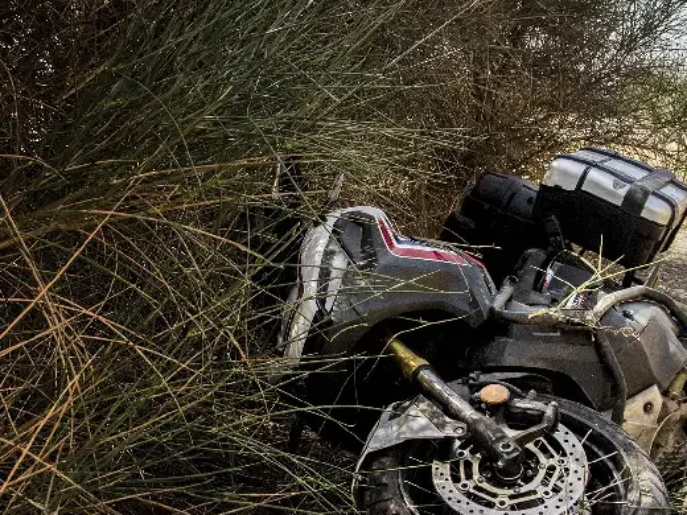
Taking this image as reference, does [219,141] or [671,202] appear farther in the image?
[671,202]

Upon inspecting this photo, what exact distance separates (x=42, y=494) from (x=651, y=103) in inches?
272

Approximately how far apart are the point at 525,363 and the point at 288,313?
2.35ft

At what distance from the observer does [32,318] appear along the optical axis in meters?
2.63

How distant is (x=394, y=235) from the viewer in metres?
3.35

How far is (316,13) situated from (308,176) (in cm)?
49

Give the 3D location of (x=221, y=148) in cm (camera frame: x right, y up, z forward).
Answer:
(-30, 27, 286)

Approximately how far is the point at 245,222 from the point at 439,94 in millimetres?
3107

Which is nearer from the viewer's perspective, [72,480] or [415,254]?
[72,480]

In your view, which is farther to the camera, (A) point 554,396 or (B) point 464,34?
(B) point 464,34

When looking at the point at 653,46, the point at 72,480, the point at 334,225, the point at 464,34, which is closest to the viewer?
the point at 72,480

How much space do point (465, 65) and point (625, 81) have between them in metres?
1.86

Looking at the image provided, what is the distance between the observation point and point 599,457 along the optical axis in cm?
303

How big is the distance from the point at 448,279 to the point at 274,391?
589mm

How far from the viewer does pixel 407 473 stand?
298 cm

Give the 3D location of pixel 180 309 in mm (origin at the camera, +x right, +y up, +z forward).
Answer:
(-381, -123, 2693)

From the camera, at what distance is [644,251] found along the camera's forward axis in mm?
4032

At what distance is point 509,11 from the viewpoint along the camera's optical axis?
7312 millimetres

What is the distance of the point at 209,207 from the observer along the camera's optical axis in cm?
309

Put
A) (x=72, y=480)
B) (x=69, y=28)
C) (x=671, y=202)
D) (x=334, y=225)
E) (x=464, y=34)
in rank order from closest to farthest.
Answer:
(x=72, y=480) < (x=69, y=28) < (x=334, y=225) < (x=671, y=202) < (x=464, y=34)

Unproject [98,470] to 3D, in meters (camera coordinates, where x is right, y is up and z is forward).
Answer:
(-0.55, -0.48, 2.59)

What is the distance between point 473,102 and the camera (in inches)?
283

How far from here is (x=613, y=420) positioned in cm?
340
